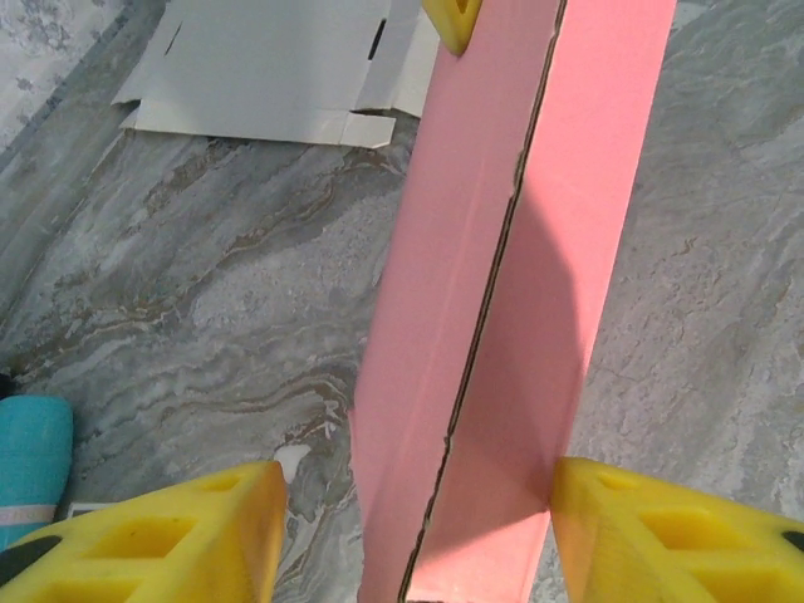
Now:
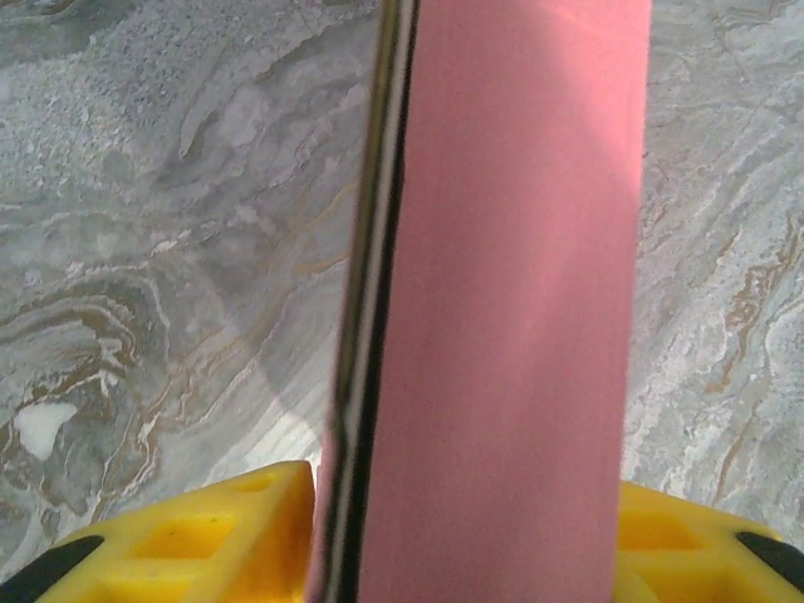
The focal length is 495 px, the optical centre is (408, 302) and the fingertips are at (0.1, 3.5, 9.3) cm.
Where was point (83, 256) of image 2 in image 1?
[316, 351]
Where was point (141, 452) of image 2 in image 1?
[350, 477]
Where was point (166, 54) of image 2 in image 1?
[364, 230]
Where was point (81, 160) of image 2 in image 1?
[316, 295]
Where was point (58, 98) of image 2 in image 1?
[305, 263]
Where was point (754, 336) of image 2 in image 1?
out of view
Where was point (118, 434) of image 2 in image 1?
[335, 464]
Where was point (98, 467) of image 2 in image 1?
[322, 488]
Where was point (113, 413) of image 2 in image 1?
[332, 450]
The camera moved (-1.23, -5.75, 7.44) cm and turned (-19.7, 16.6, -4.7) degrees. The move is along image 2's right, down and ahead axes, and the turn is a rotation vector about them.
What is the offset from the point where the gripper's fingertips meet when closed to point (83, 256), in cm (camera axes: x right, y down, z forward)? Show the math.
Same point in image 1: (316, 351)
Lens distortion: small
Without the rotation = (316, 351) rotated by (19.7, -16.6, 4.7) degrees = (151, 157)
Shift in y = 157 - 256 = -99 px
Pixels from centre = 157 - 302 = -145 px
Depth = (focal length * move down - pixels from centre * move ahead) / shift = (495 * (-5.75) - (-145) * 7.44) / (-99) = (-2846.25 - (-1078.8)) / (-99) = -1767.45 / (-99) = 17.9 cm
Right of the camera ~ -11.9 cm
Down from the camera ~ -1.7 cm
From the fingertips = (right, down, depth) - fingertips = (-11.9, -1.7, 17.9) - (0.1, 3.5, 9.3) = (-12.0, -5.2, 8.6) cm
Would the fingertips close on that exact spot? no
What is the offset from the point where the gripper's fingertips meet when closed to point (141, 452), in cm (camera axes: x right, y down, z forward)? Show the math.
Same point in image 1: (350, 477)
Lens distortion: small
Without the rotation = (350, 477) rotated by (19.7, -16.6, 4.7) degrees = (194, 294)
Shift in y = 294 - 452 = -158 px
Pixels from centre = 294 - 302 = -8 px
Depth = (focal length * move down - pixels from centre * move ahead) / shift = (495 * (-5.75) - (-8) * 7.44) / (-158) = (-2846.25 - (-59.52)) / (-158) = -2786.73 / (-158) = 17.6 cm
Right of the camera ~ -9.6 cm
Down from the camera ~ 5.5 cm
From the fingertips = (right, down, depth) - fingertips = (-9.6, 5.5, 17.6) - (0.1, 3.5, 9.3) = (-9.7, 2.0, 8.3) cm
Would the fingertips close on that exact spot? no
